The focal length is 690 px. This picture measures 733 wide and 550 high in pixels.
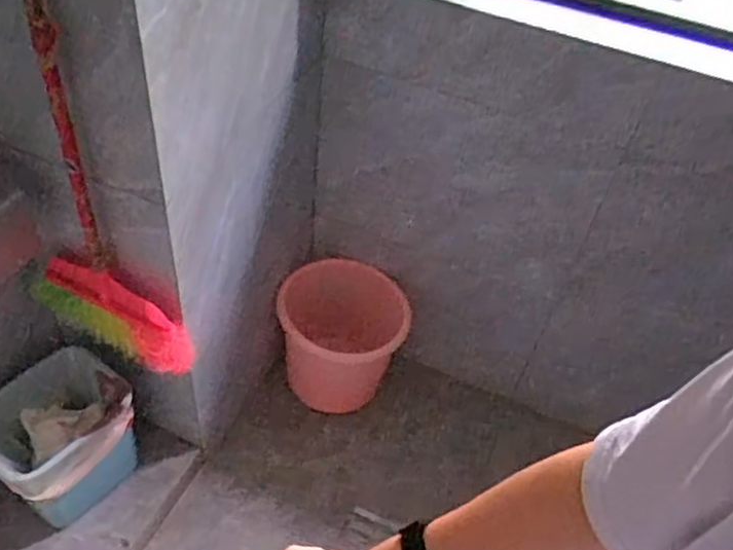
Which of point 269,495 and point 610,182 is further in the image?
point 269,495

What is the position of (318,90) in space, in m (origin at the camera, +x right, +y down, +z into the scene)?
(-0.094, -0.350, 1.356)

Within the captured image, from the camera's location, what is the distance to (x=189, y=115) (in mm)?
1081

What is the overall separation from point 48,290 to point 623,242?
3.652ft

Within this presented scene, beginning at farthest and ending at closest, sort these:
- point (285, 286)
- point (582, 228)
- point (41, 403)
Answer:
point (285, 286) > point (582, 228) > point (41, 403)

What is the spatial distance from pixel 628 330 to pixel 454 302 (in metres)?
0.394

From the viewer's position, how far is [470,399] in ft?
5.671

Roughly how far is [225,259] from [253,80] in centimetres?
39.2

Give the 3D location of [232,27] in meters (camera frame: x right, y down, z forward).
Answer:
(-0.207, -0.380, 1.094)

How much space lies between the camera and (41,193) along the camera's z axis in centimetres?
108.4

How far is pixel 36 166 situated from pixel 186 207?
0.301 m

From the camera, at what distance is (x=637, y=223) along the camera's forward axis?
1.380m

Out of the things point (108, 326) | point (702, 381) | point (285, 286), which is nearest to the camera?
point (702, 381)

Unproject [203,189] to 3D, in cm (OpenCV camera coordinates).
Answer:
(-30.8, -15.8, 130.2)

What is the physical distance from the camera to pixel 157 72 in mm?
934

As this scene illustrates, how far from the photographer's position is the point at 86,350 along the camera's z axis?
1.310m

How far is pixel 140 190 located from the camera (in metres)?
1.037

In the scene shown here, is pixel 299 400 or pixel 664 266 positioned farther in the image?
pixel 299 400

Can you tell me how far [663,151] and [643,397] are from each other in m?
0.671

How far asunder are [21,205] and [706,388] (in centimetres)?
103.5

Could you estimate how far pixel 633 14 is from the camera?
4.062ft

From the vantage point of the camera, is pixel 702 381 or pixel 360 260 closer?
pixel 702 381

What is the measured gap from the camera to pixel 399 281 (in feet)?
5.609
